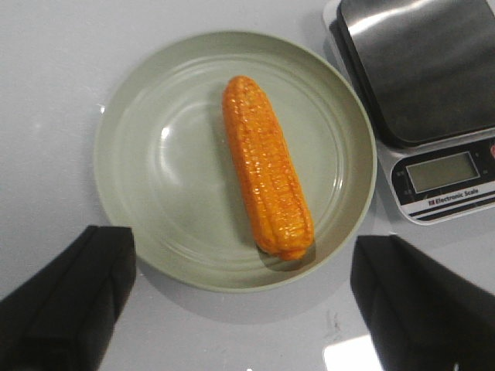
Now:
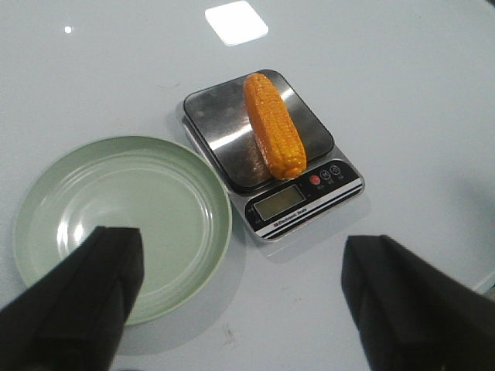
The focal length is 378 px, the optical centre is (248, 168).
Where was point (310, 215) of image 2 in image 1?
[482, 200]
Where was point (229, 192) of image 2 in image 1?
[376, 142]
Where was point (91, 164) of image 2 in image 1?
[201, 61]
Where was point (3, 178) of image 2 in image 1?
[93, 54]
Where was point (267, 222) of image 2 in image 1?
[420, 197]
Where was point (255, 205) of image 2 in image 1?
[408, 168]
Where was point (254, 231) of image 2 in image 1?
[401, 204]
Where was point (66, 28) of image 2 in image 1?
out of view
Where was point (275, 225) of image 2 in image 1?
[431, 203]
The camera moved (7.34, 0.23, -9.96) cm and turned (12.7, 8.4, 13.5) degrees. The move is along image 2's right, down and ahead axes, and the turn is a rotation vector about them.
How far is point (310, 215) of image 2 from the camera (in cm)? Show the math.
Match in image 1: (482, 200)
Lens distortion: small
With the camera's turn undone = (482, 200) rotated by (-12.7, -8.4, -13.5) degrees = (427, 233)
Disparity in x = 427 − 310 = 117 px
Pixels from centre = 427 − 248 = 179 px
Depth = (focal length × move right − pixels from centre × move ahead) / disparity = (378 × 7.34 − 179 × (-9.96)) / 117 = (2774.52 − (-1782.84)) / 117 = 4557.36 / 117 = 39.0 cm
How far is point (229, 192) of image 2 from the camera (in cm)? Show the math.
Match in image 1: (376, 142)
Lens distortion: small
With the camera's turn undone = (376, 142) rotated by (-12.7, -8.4, -13.5) degrees = (318, 203)
Disparity in x = 318 − 229 = 89 px
Pixels from centre = 318 − 248 = 70 px
Depth = (focal length × move right − pixels from centre × move ahead) / disparity = (378 × 7.34 − 70 × (-9.96)) / 89 = (2774.52 − (-697.2)) / 89 = 3471.72 / 89 = 39.0 cm
